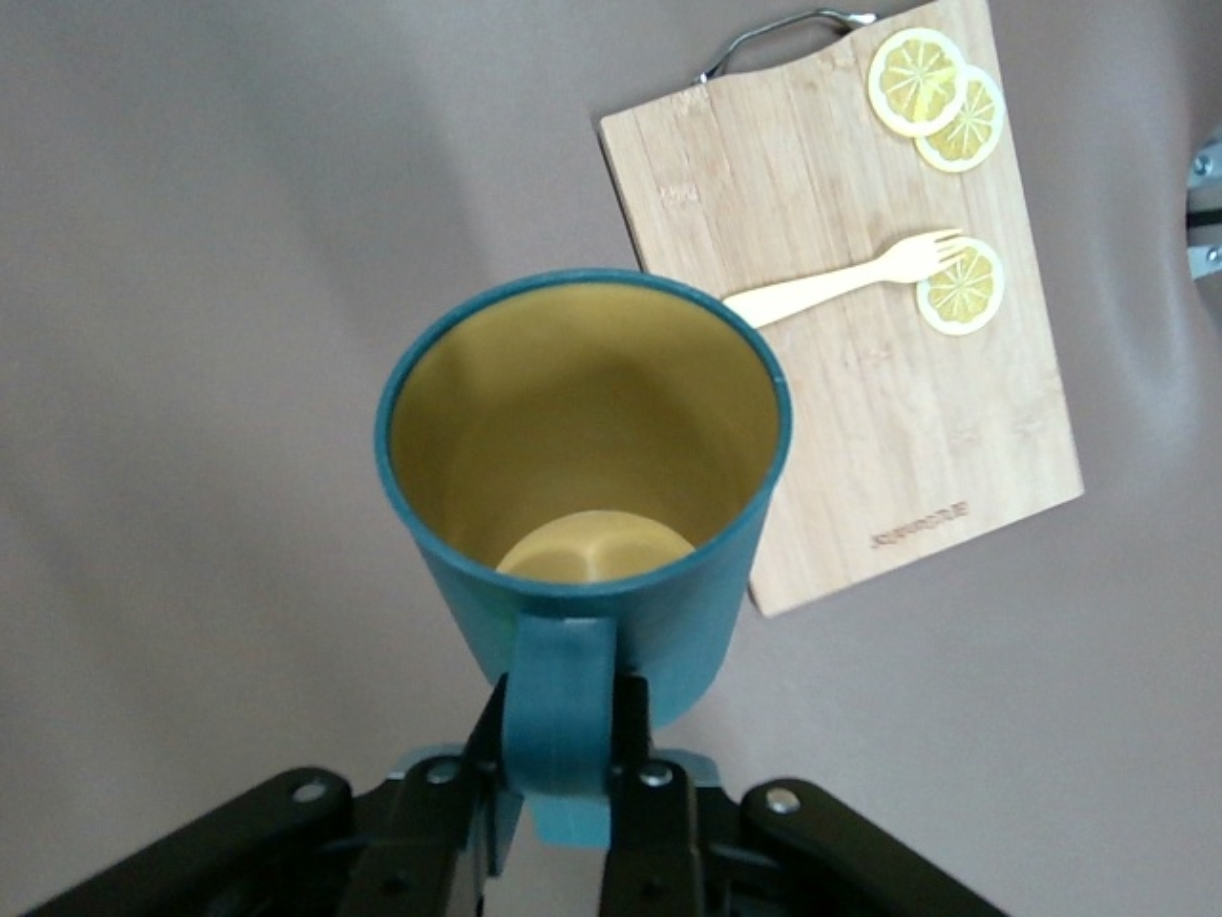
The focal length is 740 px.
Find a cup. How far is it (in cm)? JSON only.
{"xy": [583, 434], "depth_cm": 21.9}
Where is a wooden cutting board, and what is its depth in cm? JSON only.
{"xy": [766, 176], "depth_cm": 43.6}
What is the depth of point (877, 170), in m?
0.44
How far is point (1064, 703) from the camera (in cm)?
55.9
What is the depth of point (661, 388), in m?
0.20
